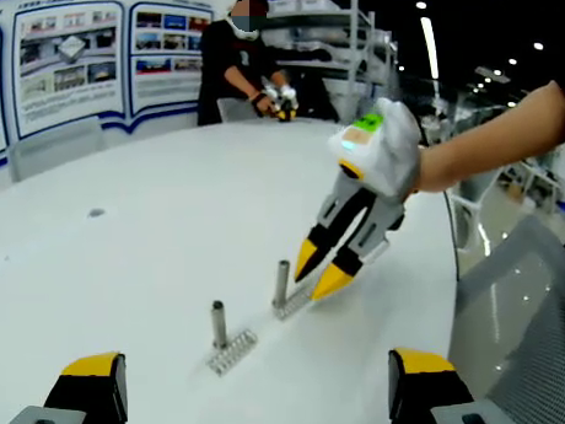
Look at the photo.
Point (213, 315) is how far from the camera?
19.4 centimetres
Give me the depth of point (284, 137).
111.8 centimetres
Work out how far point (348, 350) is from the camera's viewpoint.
22.9 centimetres
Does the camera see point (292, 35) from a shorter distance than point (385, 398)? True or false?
false
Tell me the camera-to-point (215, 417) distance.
15.5 centimetres
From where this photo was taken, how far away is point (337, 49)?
224.9 centimetres
